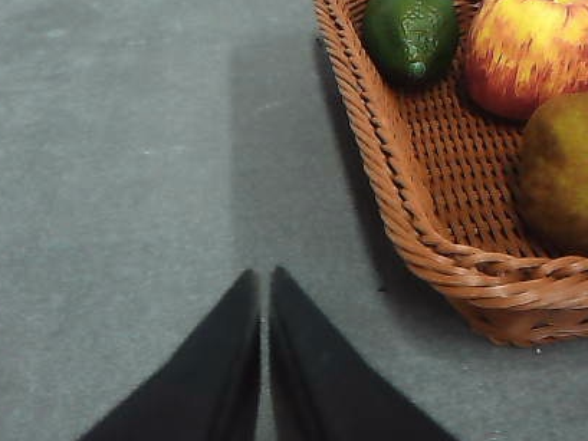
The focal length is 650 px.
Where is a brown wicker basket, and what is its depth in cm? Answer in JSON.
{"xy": [437, 158], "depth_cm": 32.9}
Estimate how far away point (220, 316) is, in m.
0.101
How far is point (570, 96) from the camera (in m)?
0.274
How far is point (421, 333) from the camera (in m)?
0.253
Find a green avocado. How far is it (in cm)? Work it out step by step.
Pixel: (409, 22)
Opposite edges: (363, 29), (457, 29)
Apparent span = 457 − 363 = 94 px
Actual span ≈ 5.3 cm
Depth = focal length × actual span ÷ apparent span = 650 × 5.3 ÷ 94 = 36.6 cm
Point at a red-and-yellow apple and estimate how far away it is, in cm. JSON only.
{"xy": [539, 33], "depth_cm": 30.9}
